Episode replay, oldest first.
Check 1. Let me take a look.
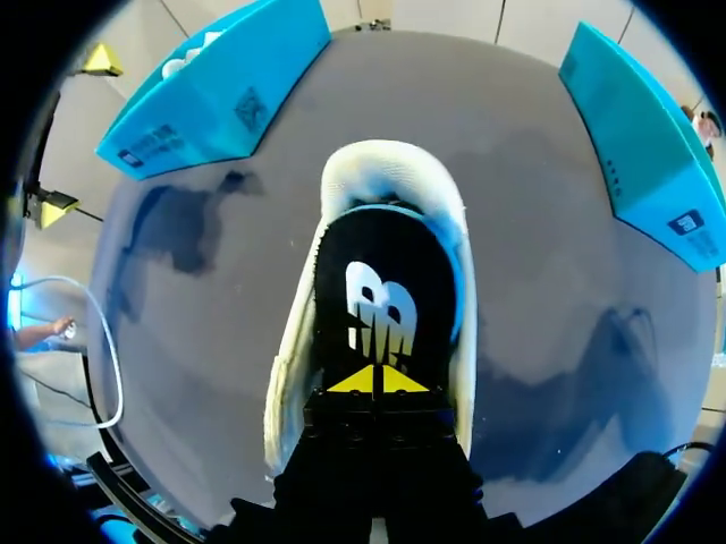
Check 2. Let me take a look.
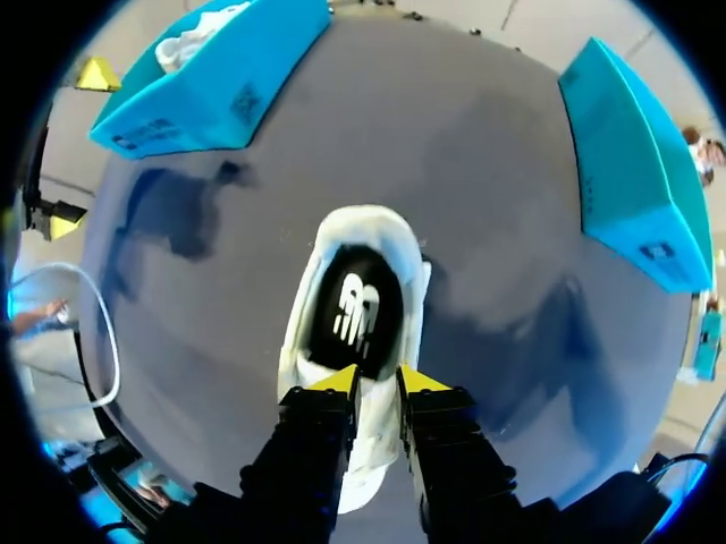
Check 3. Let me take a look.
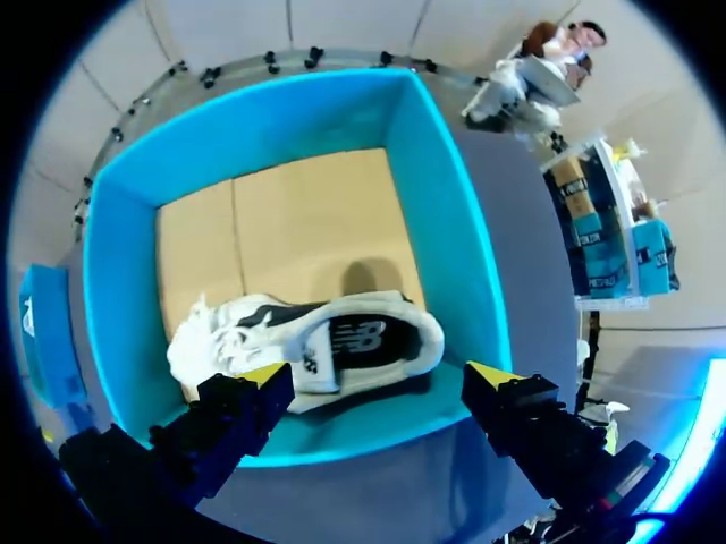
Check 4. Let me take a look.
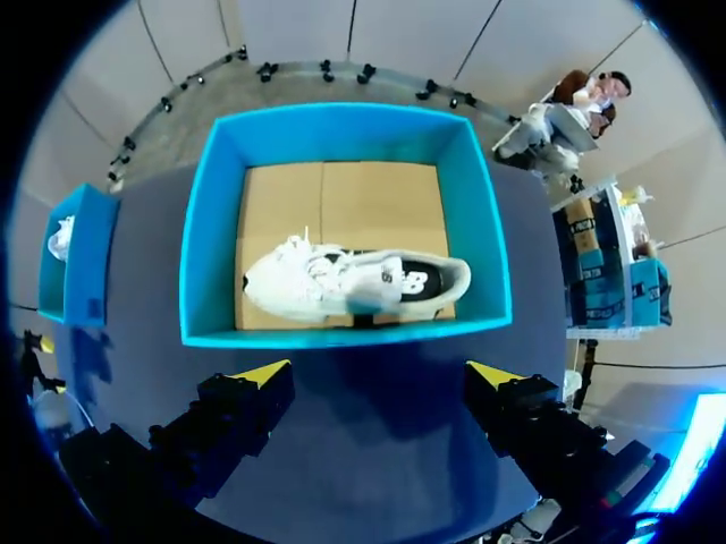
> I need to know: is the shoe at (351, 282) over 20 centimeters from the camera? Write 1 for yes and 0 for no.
1
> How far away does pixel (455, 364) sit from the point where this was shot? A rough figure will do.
37 centimeters
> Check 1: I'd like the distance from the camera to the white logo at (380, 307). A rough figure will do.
9 centimeters
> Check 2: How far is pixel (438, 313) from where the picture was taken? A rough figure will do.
21 centimeters
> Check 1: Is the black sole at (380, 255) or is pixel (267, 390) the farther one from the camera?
Pixel (267, 390)
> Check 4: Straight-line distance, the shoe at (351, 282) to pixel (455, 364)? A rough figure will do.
24 centimeters
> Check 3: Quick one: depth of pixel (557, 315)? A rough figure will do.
33 centimeters
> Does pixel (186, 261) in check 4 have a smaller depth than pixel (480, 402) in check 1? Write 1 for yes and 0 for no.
0
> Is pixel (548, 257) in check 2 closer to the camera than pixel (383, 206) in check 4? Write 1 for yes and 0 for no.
1
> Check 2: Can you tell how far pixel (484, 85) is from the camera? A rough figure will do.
21 centimeters
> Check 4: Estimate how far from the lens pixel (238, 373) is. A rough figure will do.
31 centimeters
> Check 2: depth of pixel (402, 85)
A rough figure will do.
22 centimeters
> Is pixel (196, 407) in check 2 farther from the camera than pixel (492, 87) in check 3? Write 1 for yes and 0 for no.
0
